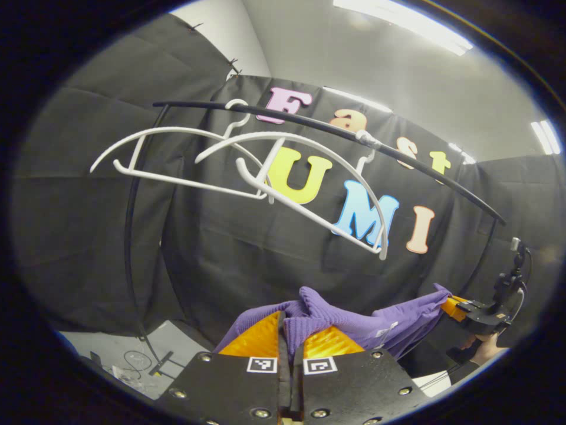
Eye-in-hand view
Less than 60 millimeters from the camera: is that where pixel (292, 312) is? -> no
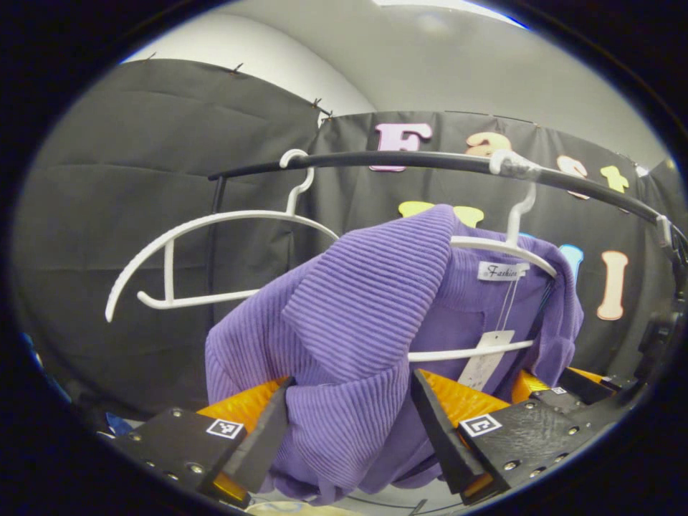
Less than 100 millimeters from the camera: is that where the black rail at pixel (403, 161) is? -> no
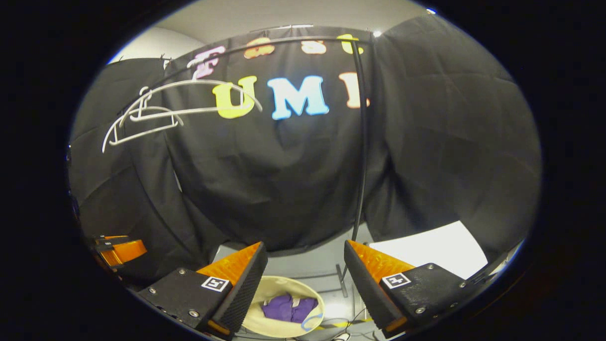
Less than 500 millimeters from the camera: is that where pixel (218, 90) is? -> no
